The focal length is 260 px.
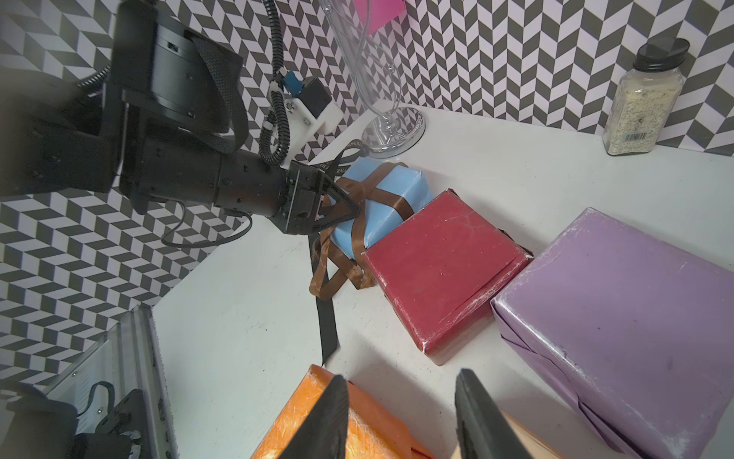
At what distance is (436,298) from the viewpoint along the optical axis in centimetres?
24.8

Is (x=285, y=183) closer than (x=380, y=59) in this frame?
Yes

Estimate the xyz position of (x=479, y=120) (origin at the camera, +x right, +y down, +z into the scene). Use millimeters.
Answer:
(197, -218, 513)

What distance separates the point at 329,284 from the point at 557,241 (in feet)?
0.943

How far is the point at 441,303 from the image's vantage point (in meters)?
0.243

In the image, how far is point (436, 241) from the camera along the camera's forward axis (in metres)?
0.283

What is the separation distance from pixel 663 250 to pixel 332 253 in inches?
13.26

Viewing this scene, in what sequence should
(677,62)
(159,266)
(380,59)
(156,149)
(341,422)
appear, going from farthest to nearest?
(380,59) > (159,266) > (677,62) > (156,149) > (341,422)

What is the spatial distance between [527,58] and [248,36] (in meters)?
0.512

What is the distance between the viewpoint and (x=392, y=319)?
333mm

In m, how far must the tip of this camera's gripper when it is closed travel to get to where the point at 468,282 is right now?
0.170

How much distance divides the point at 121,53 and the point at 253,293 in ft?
1.169

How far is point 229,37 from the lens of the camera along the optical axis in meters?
0.484

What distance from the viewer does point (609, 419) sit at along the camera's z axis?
17.8 cm

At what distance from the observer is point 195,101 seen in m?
0.174

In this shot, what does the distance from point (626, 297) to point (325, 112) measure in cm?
29.5

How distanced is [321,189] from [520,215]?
274 mm

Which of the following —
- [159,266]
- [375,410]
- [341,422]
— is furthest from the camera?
[159,266]

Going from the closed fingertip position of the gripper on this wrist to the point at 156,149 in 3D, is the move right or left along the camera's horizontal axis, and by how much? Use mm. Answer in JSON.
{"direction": "left", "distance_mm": 163}

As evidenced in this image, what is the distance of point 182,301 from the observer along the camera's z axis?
1.629 ft

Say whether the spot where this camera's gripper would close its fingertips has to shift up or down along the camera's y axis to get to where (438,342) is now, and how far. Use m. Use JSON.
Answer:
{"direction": "down", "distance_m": 0.035}

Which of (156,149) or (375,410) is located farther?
(375,410)

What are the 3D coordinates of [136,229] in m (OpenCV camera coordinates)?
(-0.467, -0.015, 0.488)

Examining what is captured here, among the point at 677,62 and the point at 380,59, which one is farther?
the point at 380,59

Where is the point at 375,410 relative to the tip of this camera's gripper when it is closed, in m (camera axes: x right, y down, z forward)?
(-0.010, 0.101, 0.147)

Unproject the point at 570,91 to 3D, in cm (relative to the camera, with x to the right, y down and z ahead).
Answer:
(28.4, -20.5, 38.6)

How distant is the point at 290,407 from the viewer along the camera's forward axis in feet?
0.764
